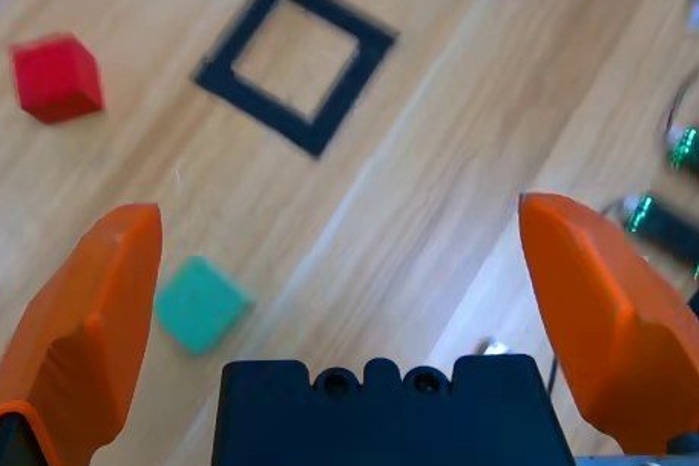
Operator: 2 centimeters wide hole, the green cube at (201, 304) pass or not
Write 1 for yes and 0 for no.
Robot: 0
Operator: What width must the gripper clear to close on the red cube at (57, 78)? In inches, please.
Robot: 2.0 inches
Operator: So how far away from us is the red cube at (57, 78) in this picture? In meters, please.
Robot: 0.364 meters
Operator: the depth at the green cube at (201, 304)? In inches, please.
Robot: 12.8 inches
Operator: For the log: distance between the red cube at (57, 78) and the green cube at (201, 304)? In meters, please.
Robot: 0.164 meters
